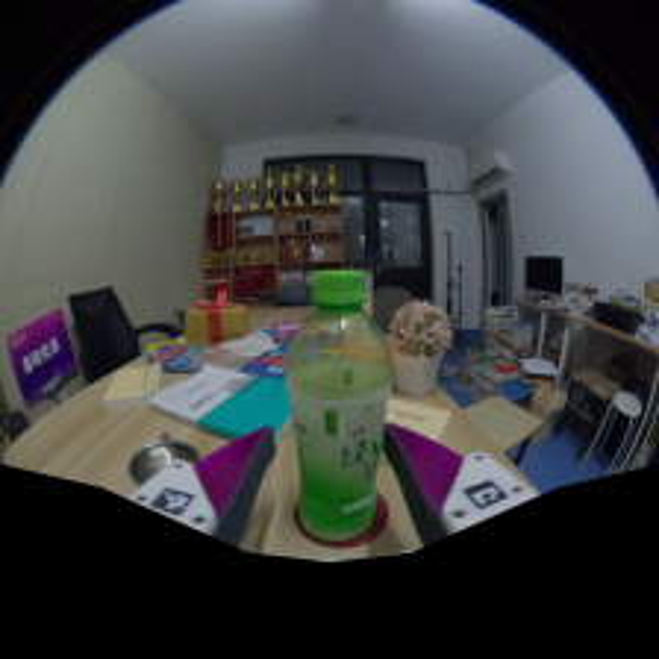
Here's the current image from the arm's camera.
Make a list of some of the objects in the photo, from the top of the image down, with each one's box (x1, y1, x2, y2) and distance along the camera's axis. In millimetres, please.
green plastic bottle: [285, 271, 394, 541], 107 mm
pink flower potted plant: [388, 300, 453, 397], 400 mm
gold gift box: [185, 309, 250, 347], 702 mm
cream book: [103, 362, 162, 409], 390 mm
white book: [150, 365, 253, 424], 378 mm
teal book: [197, 377, 291, 444], 386 mm
cream book: [385, 400, 450, 441], 321 mm
metal ashtray: [129, 435, 200, 485], 182 mm
dark red coaster: [294, 494, 388, 547], 175 mm

